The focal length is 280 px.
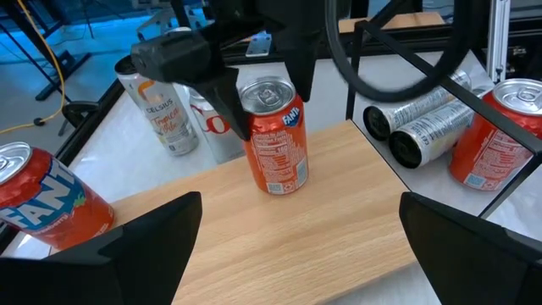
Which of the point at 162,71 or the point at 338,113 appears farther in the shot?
the point at 338,113

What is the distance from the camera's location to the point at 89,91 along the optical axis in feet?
8.02

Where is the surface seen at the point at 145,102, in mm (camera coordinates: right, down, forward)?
(-172, -70, 365)

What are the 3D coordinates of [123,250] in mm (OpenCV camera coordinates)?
(-34, 22, 62)

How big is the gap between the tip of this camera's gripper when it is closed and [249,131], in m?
0.15

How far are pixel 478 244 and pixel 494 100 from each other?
265 millimetres

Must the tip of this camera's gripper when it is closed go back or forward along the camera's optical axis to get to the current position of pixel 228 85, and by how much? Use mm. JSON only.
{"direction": "forward", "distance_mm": 88}

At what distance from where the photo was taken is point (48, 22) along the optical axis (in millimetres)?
3331

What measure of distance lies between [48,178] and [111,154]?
0.25 meters

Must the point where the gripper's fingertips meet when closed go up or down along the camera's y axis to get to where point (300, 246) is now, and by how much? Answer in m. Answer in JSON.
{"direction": "down", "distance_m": 0.072}

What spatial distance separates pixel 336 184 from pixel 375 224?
2.42 inches

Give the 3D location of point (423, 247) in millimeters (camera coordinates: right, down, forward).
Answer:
(50, 31, 91)

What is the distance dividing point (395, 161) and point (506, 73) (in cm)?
28.3

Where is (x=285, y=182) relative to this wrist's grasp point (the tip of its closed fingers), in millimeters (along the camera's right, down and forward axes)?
(3, 11, 192)

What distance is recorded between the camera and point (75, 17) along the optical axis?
11.201ft

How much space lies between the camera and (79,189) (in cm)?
27.5

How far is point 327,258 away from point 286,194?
8.5 cm

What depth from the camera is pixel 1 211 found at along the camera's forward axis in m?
0.23

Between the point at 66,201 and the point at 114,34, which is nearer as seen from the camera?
the point at 66,201

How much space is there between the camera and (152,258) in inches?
2.84

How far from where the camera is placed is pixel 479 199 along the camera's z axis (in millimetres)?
324

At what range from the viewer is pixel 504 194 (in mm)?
188

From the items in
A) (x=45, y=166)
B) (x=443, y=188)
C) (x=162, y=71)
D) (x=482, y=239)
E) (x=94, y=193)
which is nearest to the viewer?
(x=482, y=239)

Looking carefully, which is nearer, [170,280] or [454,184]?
[170,280]

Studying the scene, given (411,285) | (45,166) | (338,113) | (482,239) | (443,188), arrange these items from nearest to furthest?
(482,239) → (45,166) → (411,285) → (443,188) → (338,113)

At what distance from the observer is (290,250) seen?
27.2 centimetres

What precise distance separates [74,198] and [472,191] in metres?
0.44
